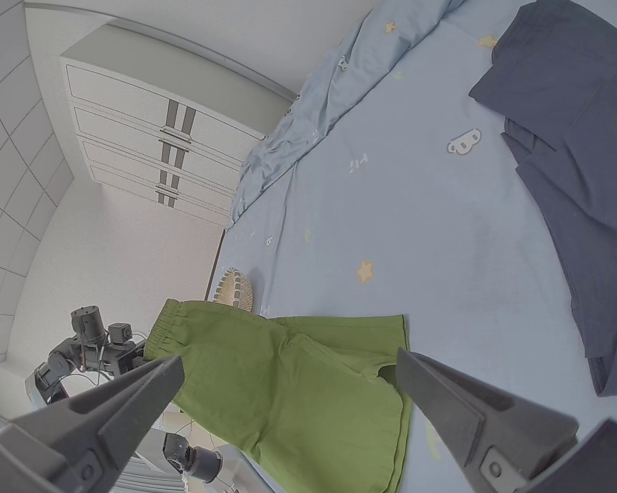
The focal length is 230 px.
Who's farther from the camera here, the point at (390, 380) or the point at (322, 227)?
The point at (322, 227)
Based on this photo, what's the distance between the point at (122, 115) and the point at (306, 333)?
183.9 cm
From where the camera stands, is the point at (367, 268) or the point at (111, 126) closer?
The point at (367, 268)
What is the distance between the camera and the point at (122, 115)?
116.1 cm
Depth reading at the point at (92, 276)?
253.4 cm
